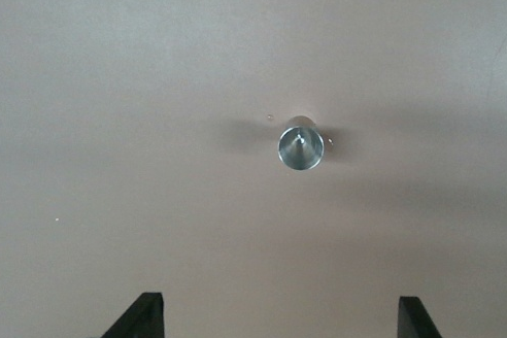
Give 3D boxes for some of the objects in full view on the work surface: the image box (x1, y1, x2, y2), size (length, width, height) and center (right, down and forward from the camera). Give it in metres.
- silver metal cylinder: [278, 116, 325, 170]; [0.047, 0.046, 0.113]; [0.056, -0.035, 0.477] m

